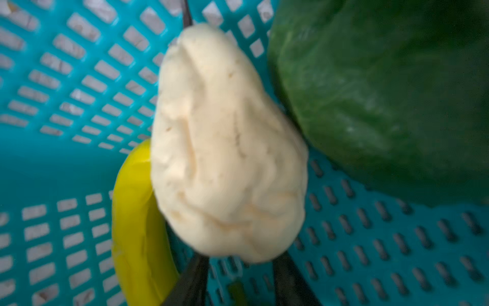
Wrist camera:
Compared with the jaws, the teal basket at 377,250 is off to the right.
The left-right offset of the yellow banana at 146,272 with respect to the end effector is 5 cm left.
